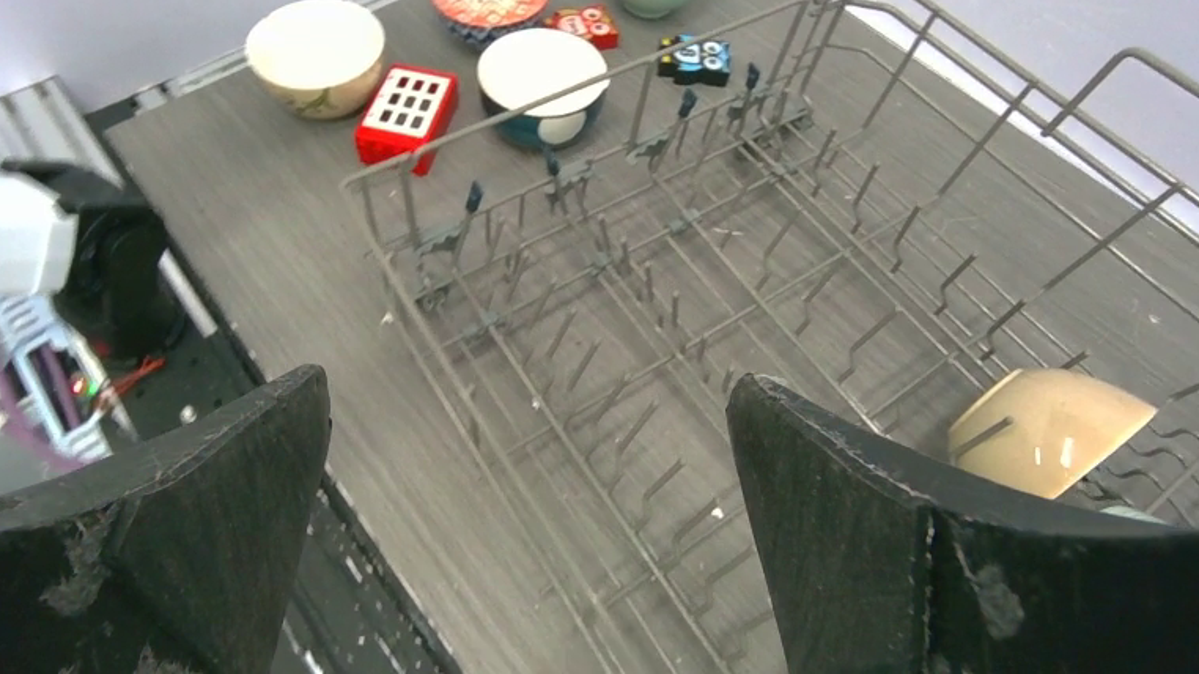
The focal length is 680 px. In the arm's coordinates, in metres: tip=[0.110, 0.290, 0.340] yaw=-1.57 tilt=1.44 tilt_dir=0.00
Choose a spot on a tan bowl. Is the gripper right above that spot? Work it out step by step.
Tan bowl: at (1051, 421)
Going straight down, the gripper lands at: (521, 615)
Error right in the picture ~ 0.297 m
Error up in the picture ~ 0.082 m
Picture right, in the arm's axes = (cos(yaw), sin(yaw)) = (cos(-1.57), sin(-1.57)) = (0.001, -1.000)
Picture up, in the arm's axes = (-sin(yaw), cos(yaw)) = (1.000, 0.001)
Move = error right * picture right + error up * picture up = 0.297 * (0.001, -1.000) + 0.082 * (1.000, 0.001) = (0.082, -0.297) m
Goal = tip + move = (0.110, 0.290) + (0.082, -0.297) = (0.192, -0.007) m
Distance to move = sqrt(0.082**2 + (-0.297)**2) = 0.308 m
Lined up (within 0.02 m)? 0.308 >= 0.02, so no
